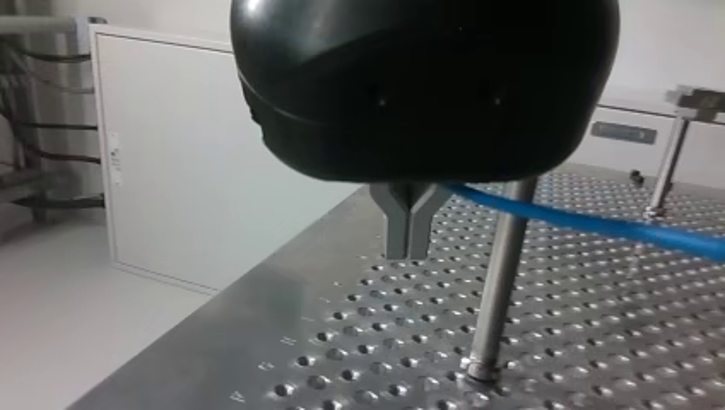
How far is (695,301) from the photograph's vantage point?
316 millimetres

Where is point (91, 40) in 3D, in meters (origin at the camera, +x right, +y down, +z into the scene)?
(-0.720, -0.472, 1.356)

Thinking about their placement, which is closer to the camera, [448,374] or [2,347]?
[448,374]

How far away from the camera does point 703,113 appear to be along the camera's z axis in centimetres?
40.6

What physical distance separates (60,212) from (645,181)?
188.4 centimetres

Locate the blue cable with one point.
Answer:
(599,224)

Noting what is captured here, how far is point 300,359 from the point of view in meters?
0.220

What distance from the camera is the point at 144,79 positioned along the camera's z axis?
1344 mm

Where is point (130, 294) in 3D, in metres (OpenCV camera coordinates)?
(-0.673, 0.208, 1.478)

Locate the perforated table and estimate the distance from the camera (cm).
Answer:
(359,342), 23.6 cm

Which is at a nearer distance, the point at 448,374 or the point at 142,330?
the point at 448,374

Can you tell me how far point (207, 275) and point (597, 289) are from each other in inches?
52.23

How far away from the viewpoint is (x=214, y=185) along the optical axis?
4.535ft

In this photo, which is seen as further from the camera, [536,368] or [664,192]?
[664,192]

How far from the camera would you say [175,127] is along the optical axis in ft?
4.464

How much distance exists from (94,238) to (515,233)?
1855 mm

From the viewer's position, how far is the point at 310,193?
1297 millimetres

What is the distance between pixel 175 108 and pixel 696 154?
118.6cm

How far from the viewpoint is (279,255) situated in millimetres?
309
